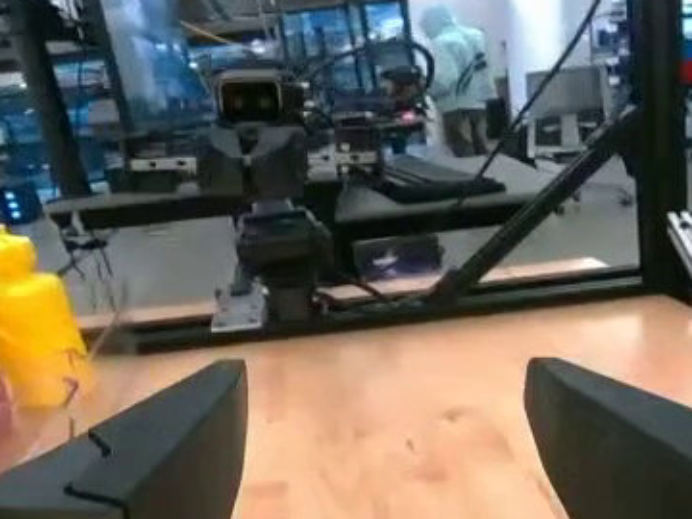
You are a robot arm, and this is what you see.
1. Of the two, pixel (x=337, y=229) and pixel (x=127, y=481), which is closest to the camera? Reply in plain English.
Pixel (x=127, y=481), by the look of it.
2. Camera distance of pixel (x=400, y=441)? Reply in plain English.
Looks like 19.6 in.
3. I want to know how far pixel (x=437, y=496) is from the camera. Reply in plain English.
16.7 in.
